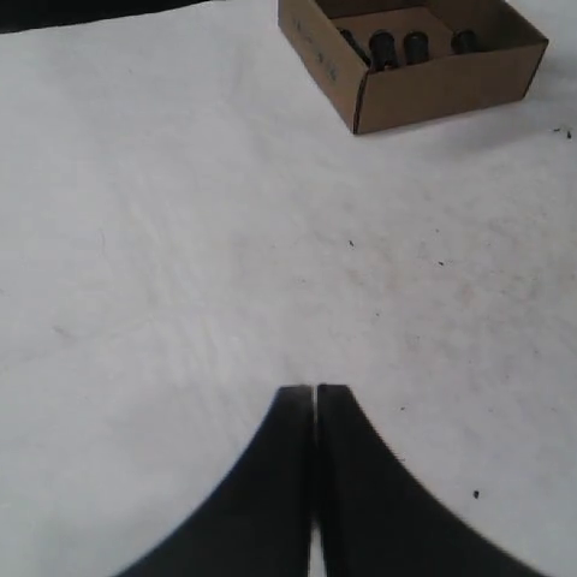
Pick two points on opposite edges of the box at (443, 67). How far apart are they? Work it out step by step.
Actual size ~ 17.5 cm
Edge pixels: (305, 67), (537, 67)
Size in the image = 537 - 305 = 232 px
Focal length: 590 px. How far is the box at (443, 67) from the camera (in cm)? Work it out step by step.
Distance = focal length * actual size / size in the image = 590 * 17.5 / 232 = 44.5 cm
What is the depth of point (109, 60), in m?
0.46
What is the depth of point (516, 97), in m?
0.47
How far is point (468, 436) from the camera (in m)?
0.29
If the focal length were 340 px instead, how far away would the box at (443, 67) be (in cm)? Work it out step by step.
Distance = focal length * actual size / size in the image = 340 * 17.5 / 232 = 25.6 cm
